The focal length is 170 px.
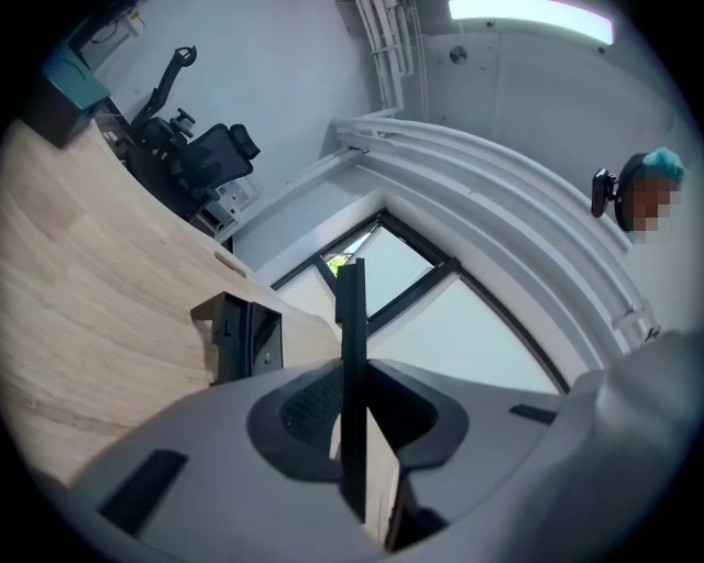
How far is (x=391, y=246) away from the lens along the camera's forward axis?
5.180ft

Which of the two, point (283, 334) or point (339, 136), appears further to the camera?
point (339, 136)

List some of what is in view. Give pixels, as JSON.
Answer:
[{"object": "thin black handset", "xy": [353, 330]}, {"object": "table", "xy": [76, 296]}]

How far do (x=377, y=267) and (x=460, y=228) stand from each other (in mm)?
791

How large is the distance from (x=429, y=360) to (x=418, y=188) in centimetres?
136.1

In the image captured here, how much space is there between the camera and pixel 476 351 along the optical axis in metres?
0.91

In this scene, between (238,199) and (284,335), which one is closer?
(284,335)

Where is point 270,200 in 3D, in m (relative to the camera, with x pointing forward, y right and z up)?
(1.515, -0.847, 0.821)

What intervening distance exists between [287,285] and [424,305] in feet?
4.04

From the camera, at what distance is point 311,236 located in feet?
4.59

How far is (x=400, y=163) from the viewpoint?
1.28 metres

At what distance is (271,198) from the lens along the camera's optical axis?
59.31 inches

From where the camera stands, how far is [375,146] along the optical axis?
4.255ft

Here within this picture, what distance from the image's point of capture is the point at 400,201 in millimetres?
1297

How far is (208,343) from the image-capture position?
19.1 cm

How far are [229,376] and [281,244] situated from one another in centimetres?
140.8

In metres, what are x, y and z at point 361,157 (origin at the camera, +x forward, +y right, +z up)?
(1.684, 0.104, 1.433)

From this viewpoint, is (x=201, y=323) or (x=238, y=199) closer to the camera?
(x=201, y=323)
